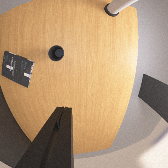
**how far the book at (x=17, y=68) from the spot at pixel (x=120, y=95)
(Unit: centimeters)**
Around 70.1 centimeters, point to point.

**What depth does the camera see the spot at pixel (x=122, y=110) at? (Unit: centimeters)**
Maybe 62.2 centimeters.

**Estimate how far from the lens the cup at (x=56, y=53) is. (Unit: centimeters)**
Depth: 39.1 centimeters.

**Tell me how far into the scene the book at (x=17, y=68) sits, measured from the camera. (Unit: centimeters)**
Maybe 37.1 centimeters.

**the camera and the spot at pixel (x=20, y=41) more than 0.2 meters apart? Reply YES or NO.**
YES

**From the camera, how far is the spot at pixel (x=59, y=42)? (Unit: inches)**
It's about 14.8 inches away.

